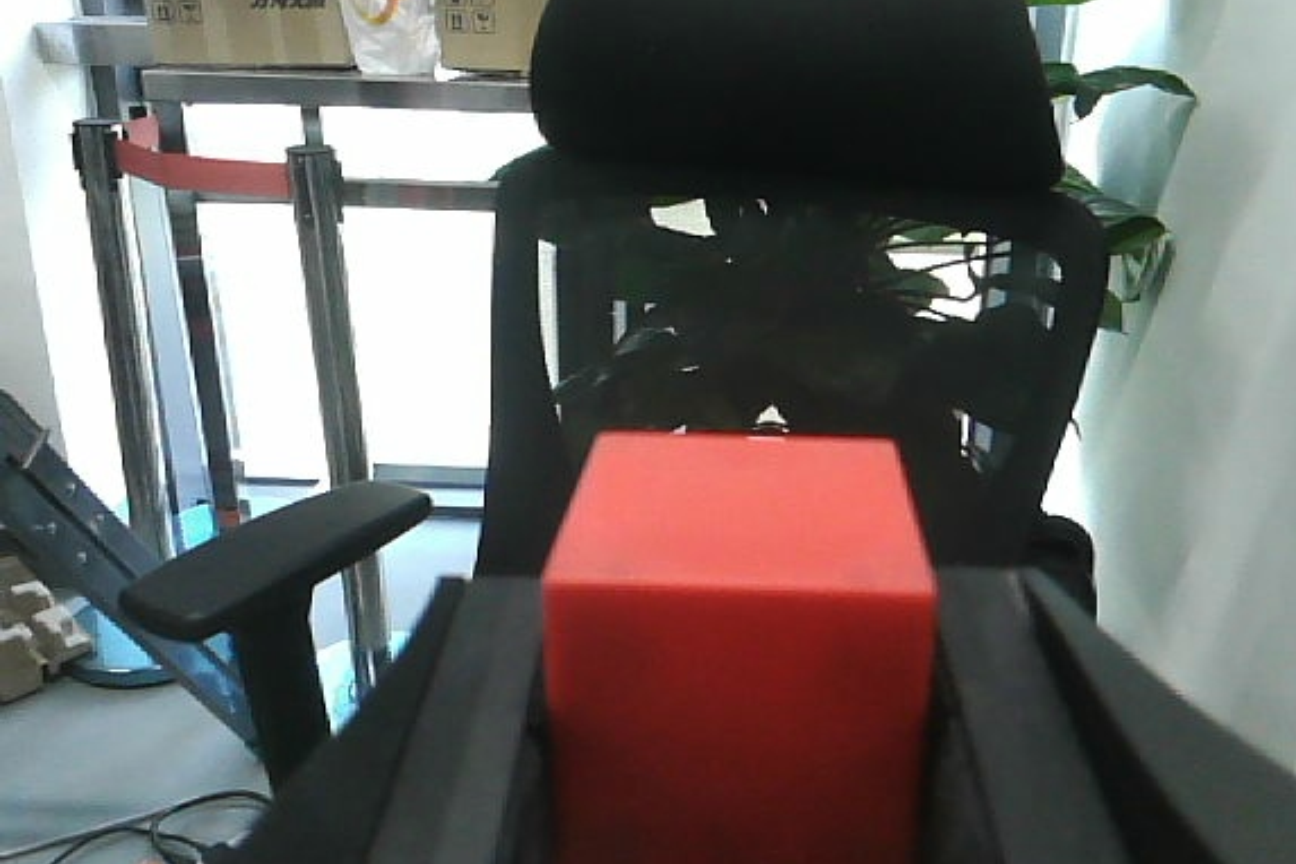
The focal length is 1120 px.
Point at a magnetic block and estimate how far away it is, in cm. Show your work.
Location: (740, 582)
Opposite edges: (546, 664), (928, 674)
Span in the image = √((928 - 546)² + (674 - 664)²) = 382 px
Actual span ≈ 3.0 cm
Depth = focal length · actual span / span in the image = 1120 · 3.0 / 382 = 8.8 cm
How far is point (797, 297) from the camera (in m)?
0.829
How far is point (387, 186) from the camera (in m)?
1.456
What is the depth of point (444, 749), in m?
0.080
